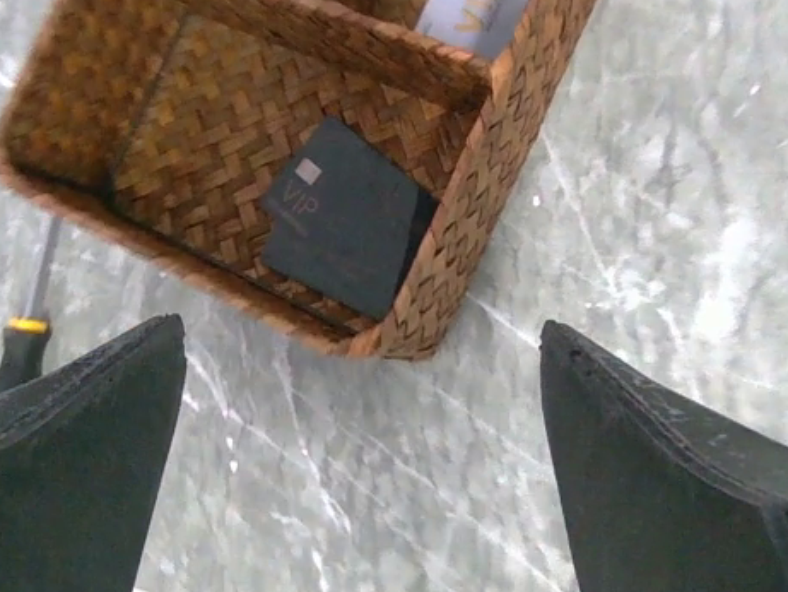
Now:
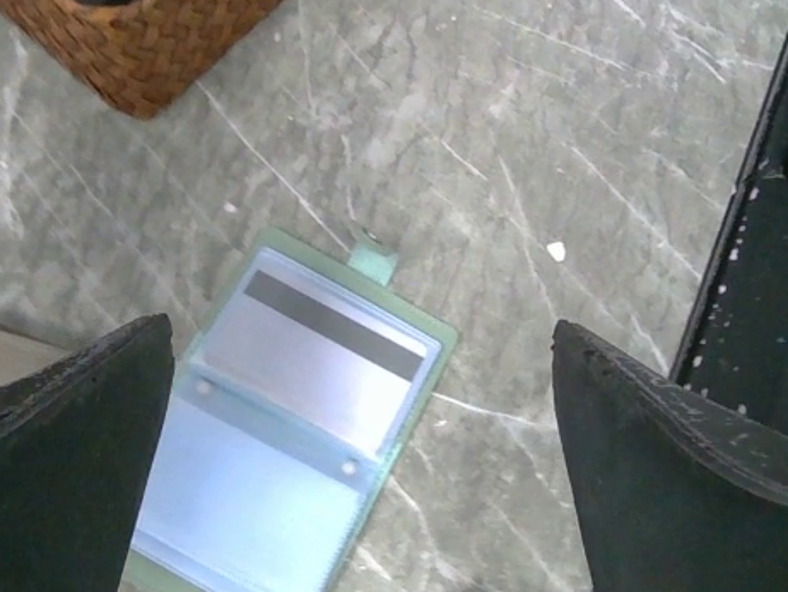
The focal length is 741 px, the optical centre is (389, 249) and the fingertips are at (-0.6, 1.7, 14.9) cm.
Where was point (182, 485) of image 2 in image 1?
out of view
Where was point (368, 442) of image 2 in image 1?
out of view
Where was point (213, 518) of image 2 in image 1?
out of view
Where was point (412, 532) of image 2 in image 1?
out of view
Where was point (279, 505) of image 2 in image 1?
out of view
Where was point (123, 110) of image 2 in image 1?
[400, 358]
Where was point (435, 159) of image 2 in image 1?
out of view
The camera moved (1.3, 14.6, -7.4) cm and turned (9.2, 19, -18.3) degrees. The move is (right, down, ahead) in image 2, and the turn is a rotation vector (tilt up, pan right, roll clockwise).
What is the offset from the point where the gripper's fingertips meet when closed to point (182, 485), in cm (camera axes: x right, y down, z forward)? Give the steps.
In image 1: out of view, so can't triangulate
Depth ≈ 30.5 cm
Right of the camera = (x - centre x) × depth / focal length = (182 - 389) × 30.5 / 741 = -8.5 cm
Down from the camera = (y - centre y) × depth / focal length = (485 - 249) × 30.5 / 741 = 9.7 cm
Offset = (right, down, depth) - fingertips = (-8.5, 9.7, 30.5) - (-0.6, 1.7, 14.9) = (-7.9, 8.0, 15.6) cm
Between the fingers? no
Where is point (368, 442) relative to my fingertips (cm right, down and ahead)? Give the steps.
In image 1: out of view, so can't triangulate
Depth ≈ 32.0 cm
Right of the camera = (x - centre x) × depth / focal length = (368 - 389) × 32.0 / 741 = -0.9 cm
Down from the camera = (y - centre y) × depth / focal length = (442 - 249) × 32.0 / 741 = 8.3 cm
Offset = (right, down, depth) - fingertips = (-0.9, 8.3, 32.0) - (-0.6, 1.7, 14.9) = (-0.3, 6.6, 17.1) cm
Between the fingers? no
